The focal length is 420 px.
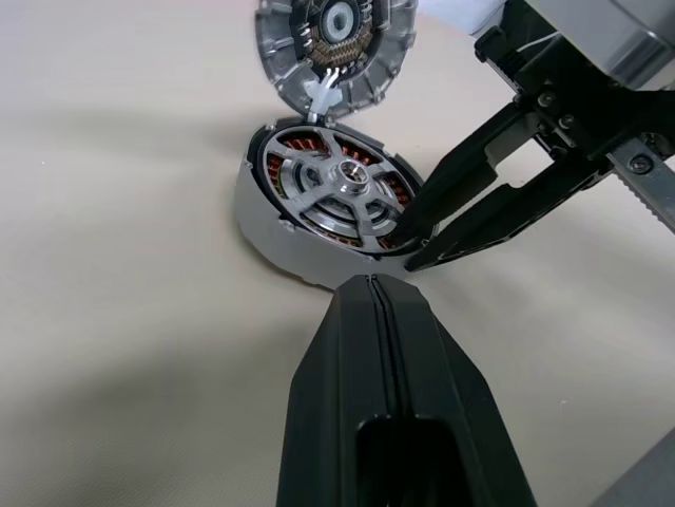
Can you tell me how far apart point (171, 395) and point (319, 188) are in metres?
0.10

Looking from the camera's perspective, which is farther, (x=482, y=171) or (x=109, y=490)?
(x=482, y=171)

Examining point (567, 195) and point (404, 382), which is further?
point (567, 195)

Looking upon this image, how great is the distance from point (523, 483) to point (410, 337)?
0.98 inches

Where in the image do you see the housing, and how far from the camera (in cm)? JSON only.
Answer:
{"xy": [259, 218], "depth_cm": 17.1}

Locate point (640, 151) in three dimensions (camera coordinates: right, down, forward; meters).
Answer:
(0.096, -0.033, 0.127)

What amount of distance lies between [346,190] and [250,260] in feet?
0.17

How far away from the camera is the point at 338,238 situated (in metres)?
0.17

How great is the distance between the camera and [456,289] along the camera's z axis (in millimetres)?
200

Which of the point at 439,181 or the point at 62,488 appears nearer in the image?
the point at 62,488

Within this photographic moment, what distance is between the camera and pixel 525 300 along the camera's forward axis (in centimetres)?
20.7

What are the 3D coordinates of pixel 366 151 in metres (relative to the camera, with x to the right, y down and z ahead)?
(0.017, -0.054, 0.213)

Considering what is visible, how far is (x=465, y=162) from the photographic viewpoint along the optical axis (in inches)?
6.06

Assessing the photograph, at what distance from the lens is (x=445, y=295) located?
0.638 feet

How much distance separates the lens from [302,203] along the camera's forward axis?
0.571 ft

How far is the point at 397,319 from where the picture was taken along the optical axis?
7.1 centimetres

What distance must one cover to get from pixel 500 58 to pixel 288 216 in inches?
4.23

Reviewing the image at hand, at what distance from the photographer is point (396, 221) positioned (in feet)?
0.61
